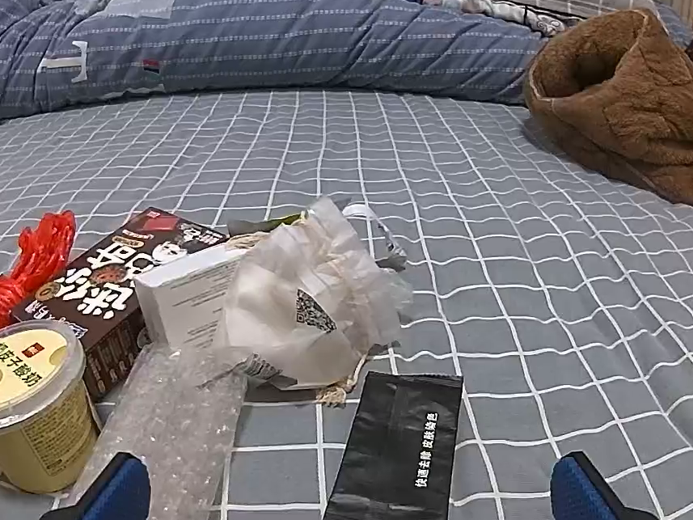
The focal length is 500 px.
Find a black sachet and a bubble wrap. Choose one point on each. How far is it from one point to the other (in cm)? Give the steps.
Black sachet: pixel (401, 455), depth: about 26.2 cm
Bubble wrap: pixel (173, 467), depth: about 24.7 cm
Gap across the image: about 12.2 cm
Depth gap = 26.2 - 24.7 = 1.5 cm
Straight-line distance = sqrt(gap across the image^2 + depth gap^2) = sqrt(12.2^2 + 1.5^2) = 12.3 cm
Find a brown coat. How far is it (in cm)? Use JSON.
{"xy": [665, 119], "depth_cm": 52.8}
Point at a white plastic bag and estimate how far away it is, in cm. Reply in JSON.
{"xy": [309, 303], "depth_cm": 27.6}
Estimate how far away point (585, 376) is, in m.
0.321
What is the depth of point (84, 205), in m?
0.501
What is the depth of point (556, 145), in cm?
69.7
